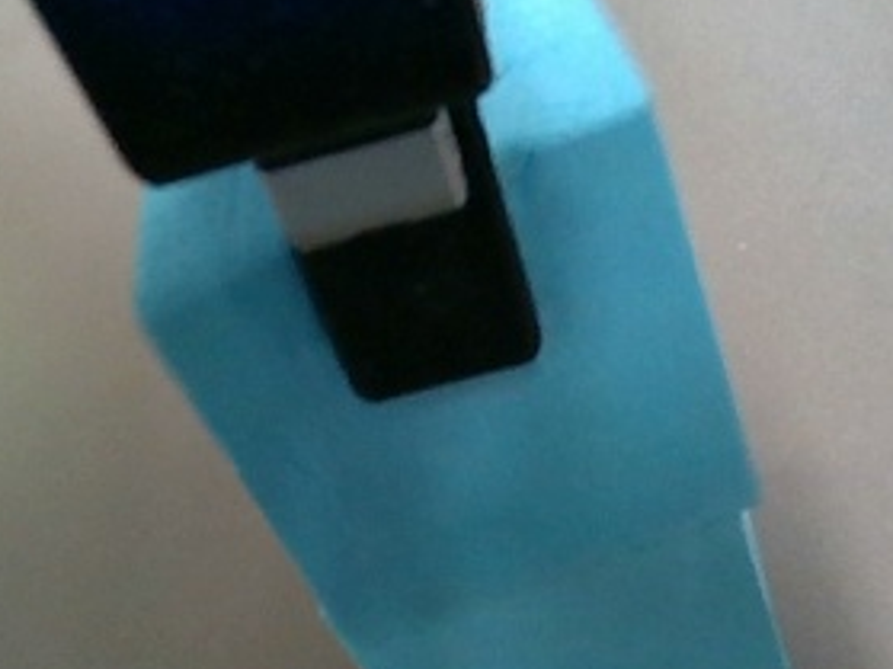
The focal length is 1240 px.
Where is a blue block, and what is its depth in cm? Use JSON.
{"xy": [526, 548], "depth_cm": 17.2}
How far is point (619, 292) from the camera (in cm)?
13.9
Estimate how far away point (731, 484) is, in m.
0.166
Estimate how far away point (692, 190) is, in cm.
31.3
